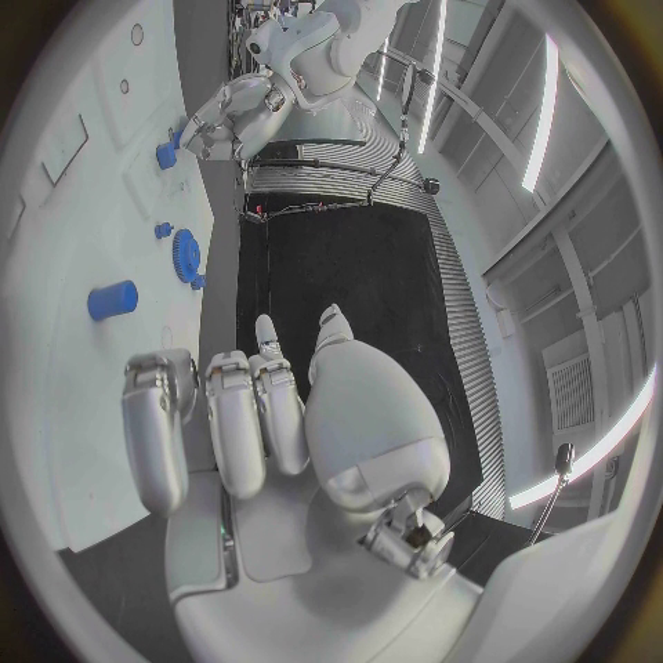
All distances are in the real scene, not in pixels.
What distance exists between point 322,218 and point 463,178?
2.779 m

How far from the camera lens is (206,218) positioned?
0.935 ft

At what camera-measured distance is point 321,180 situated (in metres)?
1.086

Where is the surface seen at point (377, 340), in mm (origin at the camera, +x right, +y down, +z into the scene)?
(279, 39, 976)

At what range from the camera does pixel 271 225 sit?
0.921 m

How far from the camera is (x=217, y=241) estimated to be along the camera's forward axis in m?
0.366

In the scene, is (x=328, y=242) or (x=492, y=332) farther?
(x=492, y=332)

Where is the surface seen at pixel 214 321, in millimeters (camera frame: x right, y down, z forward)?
(-234, -17, 351)

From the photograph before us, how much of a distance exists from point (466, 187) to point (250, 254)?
3.110m

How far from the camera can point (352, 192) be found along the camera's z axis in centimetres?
110.8

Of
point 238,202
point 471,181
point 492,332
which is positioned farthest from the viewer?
point 471,181

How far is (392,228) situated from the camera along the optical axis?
3.857ft

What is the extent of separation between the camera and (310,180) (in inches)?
42.08

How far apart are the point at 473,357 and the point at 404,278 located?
80.7cm

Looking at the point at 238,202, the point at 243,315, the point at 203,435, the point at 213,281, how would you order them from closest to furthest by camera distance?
the point at 203,435 → the point at 213,281 → the point at 238,202 → the point at 243,315

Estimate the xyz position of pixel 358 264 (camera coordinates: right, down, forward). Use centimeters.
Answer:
(18.7, -30.7, 103.1)

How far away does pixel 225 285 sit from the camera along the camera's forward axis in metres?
0.442

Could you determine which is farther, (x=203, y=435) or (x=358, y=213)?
(x=358, y=213)

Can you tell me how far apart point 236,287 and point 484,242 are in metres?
2.631

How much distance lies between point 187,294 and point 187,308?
1.6cm

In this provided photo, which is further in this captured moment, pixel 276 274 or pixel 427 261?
pixel 427 261

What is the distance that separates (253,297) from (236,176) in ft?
1.430

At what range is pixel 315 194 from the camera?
101.9 cm
